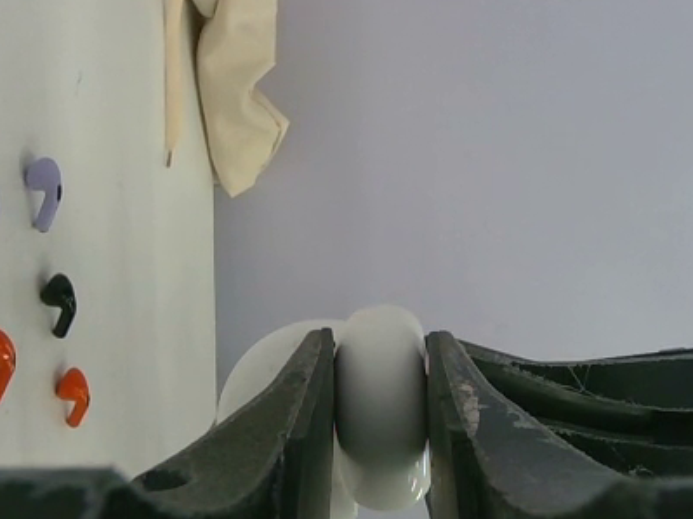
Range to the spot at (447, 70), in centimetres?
Somewhere near 77.0 cm.
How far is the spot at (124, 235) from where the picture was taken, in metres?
I'd estimate 0.434 m.
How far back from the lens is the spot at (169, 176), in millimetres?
That's 548 mm.
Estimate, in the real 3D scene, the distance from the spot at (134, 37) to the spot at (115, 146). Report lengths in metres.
That's roughly 0.085 m.
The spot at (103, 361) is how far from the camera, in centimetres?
It's about 39.9 cm away.
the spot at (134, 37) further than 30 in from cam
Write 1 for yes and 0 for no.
0
